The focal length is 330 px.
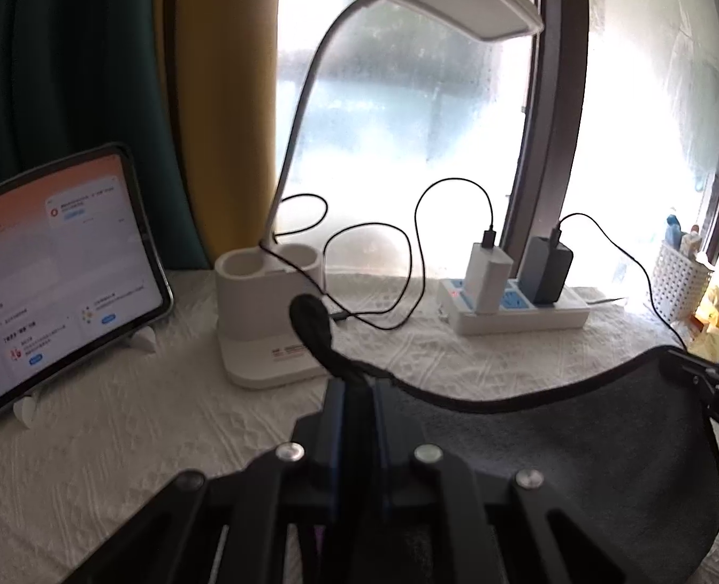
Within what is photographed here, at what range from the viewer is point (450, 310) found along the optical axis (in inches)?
12.80

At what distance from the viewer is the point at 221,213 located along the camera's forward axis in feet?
1.02

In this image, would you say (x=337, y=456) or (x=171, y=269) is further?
(x=171, y=269)

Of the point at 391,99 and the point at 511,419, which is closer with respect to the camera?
the point at 511,419

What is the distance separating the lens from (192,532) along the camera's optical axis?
0.05m

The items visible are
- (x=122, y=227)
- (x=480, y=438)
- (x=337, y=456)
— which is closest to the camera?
(x=337, y=456)

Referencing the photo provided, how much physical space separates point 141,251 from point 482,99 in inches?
19.05

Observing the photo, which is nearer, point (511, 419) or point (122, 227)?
point (511, 419)

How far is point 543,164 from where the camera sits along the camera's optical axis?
415 mm

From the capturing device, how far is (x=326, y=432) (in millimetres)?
79

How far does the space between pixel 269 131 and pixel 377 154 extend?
202mm

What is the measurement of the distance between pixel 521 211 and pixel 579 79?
0.25 metres

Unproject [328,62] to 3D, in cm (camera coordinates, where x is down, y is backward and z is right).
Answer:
(-30.9, -36.0, -4.1)

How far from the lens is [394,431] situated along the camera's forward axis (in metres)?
0.08

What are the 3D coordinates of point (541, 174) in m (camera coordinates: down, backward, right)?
(-0.183, -0.423, 0.277)

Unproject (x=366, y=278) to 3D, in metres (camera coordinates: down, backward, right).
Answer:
(-0.015, -0.374, 0.008)

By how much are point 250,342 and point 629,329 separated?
0.47 m

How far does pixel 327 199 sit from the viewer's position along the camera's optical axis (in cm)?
46.6

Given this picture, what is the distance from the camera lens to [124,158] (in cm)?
23.6

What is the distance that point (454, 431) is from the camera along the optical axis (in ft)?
0.47

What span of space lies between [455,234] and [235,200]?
1.184 ft

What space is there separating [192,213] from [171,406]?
0.20 m

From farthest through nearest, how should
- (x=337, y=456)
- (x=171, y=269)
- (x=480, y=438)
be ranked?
1. (x=171, y=269)
2. (x=480, y=438)
3. (x=337, y=456)
